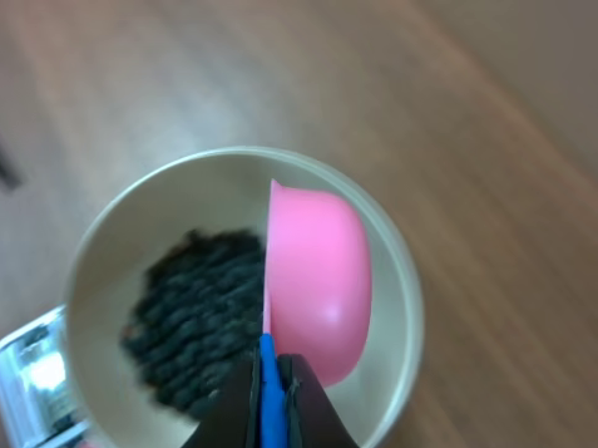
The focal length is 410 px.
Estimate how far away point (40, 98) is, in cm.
35.8
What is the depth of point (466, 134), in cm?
36.3
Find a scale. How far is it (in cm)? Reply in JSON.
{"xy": [44, 421], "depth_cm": 24.4}
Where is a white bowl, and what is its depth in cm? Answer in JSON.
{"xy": [206, 193], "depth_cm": 24.4}
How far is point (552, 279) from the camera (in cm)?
31.2
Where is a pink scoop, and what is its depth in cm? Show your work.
Position in the image: (317, 311)
Edge pixels: (265, 282), (371, 284)
Size in pixels = √((371 − 265)² + (284 − 282)²) = 106 px
True size ≈ 3.4 cm
Depth = focal length × true size / size in pixels = 410 × 3.4 / 106 = 13.2 cm
